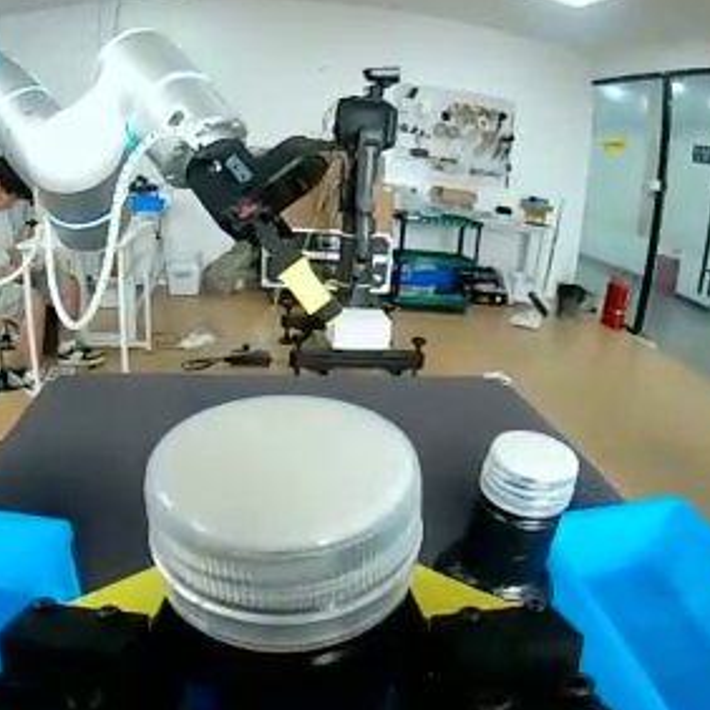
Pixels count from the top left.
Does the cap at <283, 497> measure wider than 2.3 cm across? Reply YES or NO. YES
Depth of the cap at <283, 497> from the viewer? 7.7 cm from the camera.
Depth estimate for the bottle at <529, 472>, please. Approximately 19.2 cm.
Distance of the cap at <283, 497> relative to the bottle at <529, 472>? Estimated: 14.7 cm.
